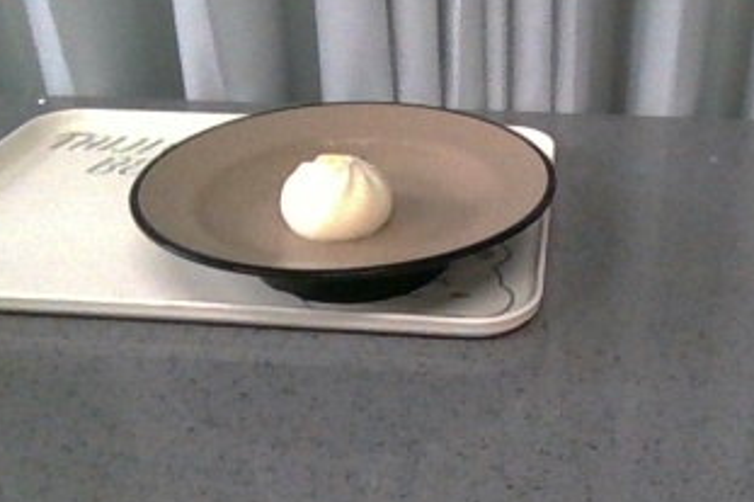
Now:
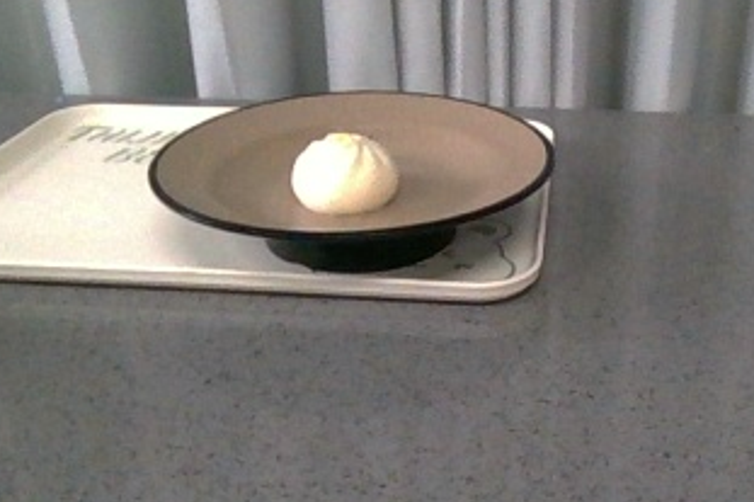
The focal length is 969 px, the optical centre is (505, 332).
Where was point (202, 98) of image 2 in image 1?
[190, 100]
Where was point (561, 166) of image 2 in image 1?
[562, 182]
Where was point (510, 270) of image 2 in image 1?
[509, 300]
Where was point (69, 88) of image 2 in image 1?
[52, 89]
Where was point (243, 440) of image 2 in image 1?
[228, 498]
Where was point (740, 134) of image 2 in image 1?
[748, 143]
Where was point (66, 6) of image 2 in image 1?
[48, 5]
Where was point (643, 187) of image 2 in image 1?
[647, 204]
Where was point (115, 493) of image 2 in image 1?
out of view
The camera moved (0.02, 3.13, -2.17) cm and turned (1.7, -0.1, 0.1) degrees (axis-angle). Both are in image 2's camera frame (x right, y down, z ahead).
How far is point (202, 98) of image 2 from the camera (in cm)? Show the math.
In image 1: (190, 100)
Lens distortion: small
Corrected for the turn = (190, 100) rotated by (-1.7, 0.1, -0.1) degrees = (194, 131)
Parallax in y = 131 - 98 = 33 px
Pixels from centre = 131 - 332 = -201 px
Depth = (focal length * move down - pixels from centre * move ahead) / parallax = (969 * 3.13 - (-201) * (-2.17)) / 33 = (3032.97 - 436.17) / 33 = 2596.8 / 33 = 78.7 cm
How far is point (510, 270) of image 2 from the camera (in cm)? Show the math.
In image 1: (509, 300)
Lens distortion: small
Corrected for the turn = (509, 300) rotated by (-1.7, 0.1, -0.1) degrees = (511, 329)
Parallax in y = 329 - 270 = 59 px
Pixels from centre = 329 - 332 = -3 px
Depth = (focal length * move down - pixels from centre * move ahead) / parallax = (969 * 3.13 - (-3) * (-2.17)) / 59 = (3032.97 - 6.51) / 59 = 3026.46 / 59 = 51.3 cm
